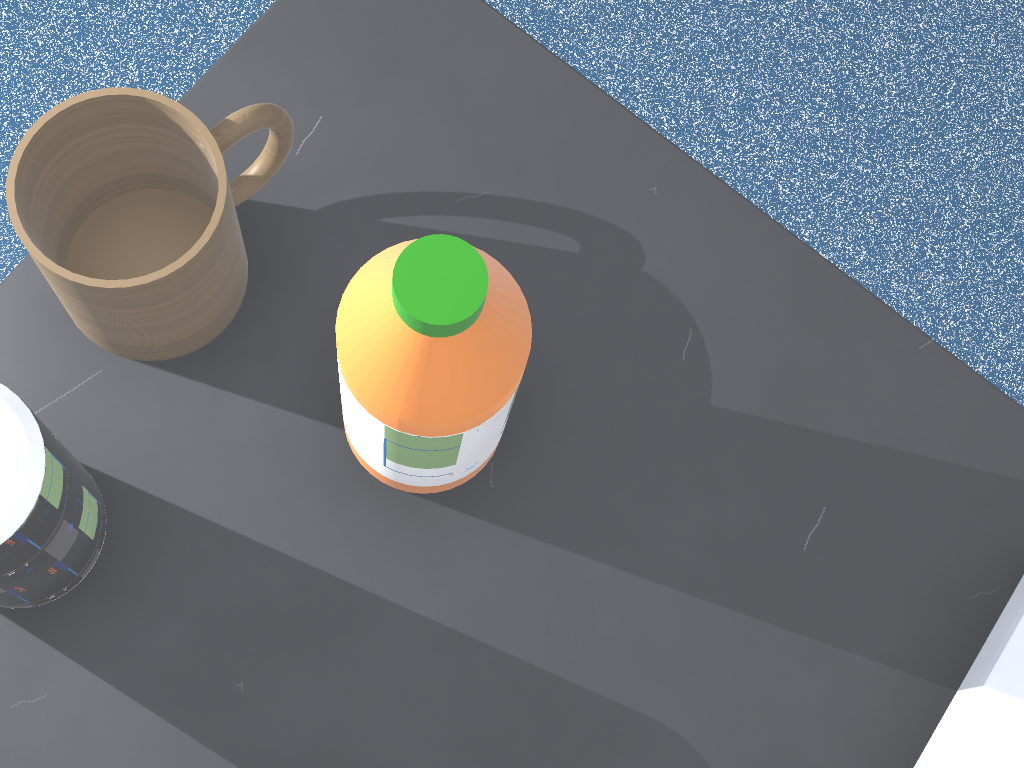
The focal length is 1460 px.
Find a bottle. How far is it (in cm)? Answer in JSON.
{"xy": [430, 361], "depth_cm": 47.6}
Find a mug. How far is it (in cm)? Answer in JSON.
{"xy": [140, 215], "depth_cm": 62.8}
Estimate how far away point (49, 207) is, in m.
0.582
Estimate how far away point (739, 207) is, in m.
0.659
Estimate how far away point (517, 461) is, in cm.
61.8
